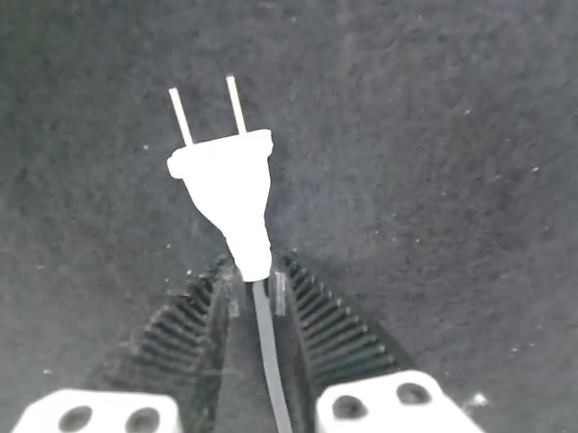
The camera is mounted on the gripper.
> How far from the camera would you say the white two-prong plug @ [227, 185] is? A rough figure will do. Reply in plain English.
It's roughly 10 centimetres from the lens.
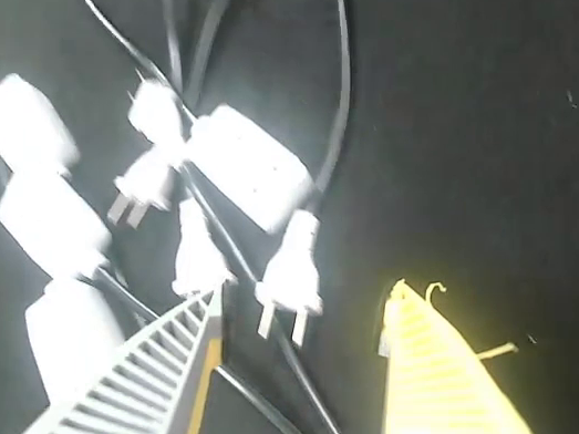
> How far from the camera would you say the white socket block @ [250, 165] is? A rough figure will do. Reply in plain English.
It's roughly 20 centimetres from the lens.
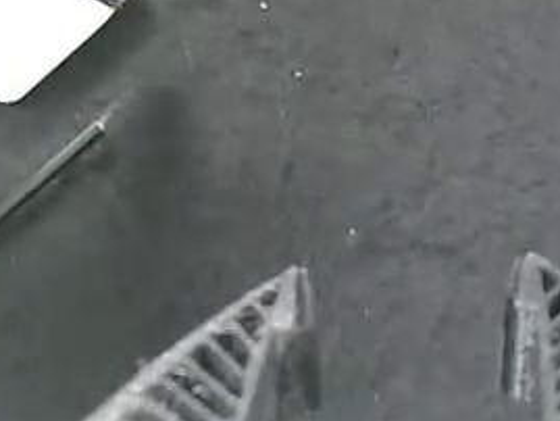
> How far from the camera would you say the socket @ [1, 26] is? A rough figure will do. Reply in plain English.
It's roughly 23 centimetres from the lens.
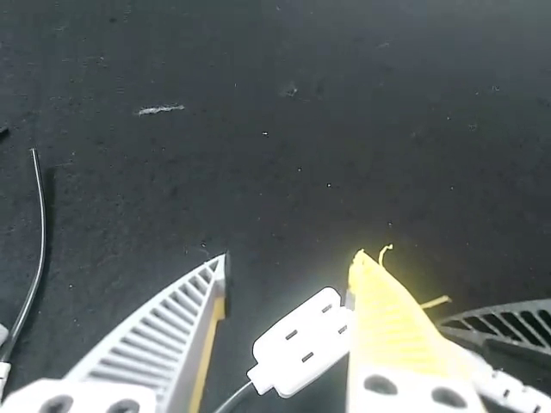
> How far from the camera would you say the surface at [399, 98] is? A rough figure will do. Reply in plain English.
It's roughly 32 centimetres from the lens.
